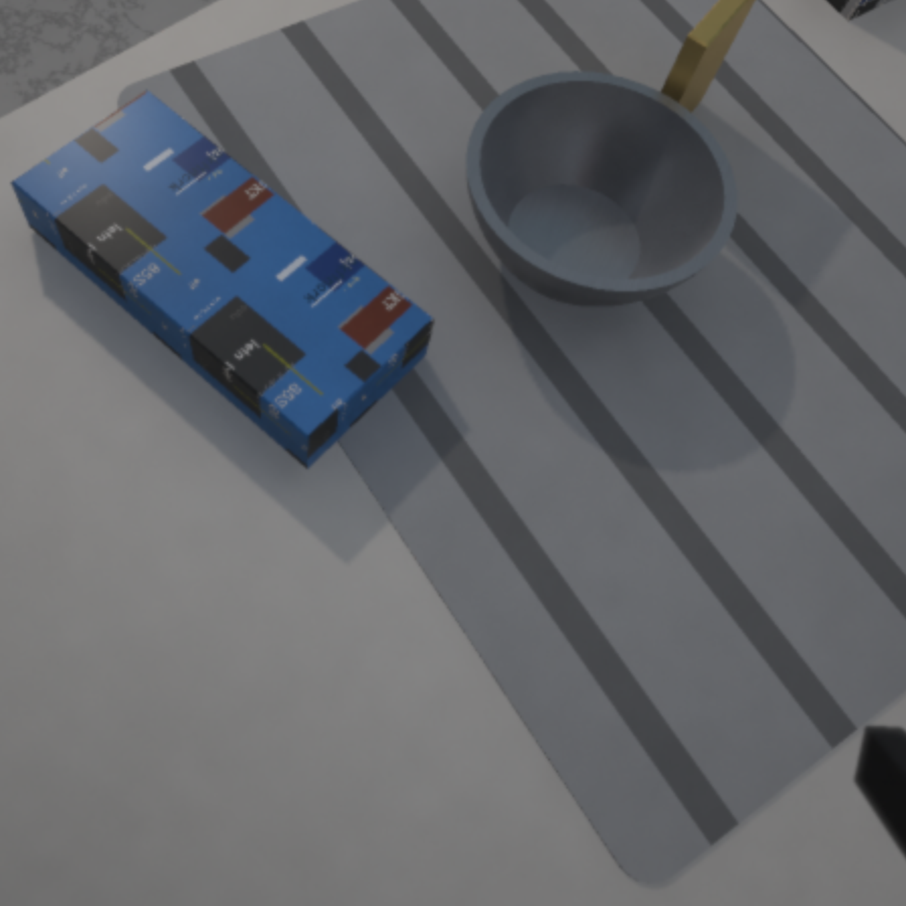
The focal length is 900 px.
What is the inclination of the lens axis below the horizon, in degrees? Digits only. 64
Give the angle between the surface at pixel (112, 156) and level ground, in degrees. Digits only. 0
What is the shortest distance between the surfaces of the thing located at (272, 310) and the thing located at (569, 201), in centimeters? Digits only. 3.3
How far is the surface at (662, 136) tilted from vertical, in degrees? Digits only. 21
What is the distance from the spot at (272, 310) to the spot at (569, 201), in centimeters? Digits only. 13.6
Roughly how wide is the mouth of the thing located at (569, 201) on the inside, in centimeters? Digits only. 8.8
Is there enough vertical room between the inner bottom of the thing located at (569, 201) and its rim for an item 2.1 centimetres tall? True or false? True
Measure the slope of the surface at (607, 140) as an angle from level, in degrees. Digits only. 61
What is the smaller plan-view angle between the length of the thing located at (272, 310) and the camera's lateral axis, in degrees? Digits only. 40
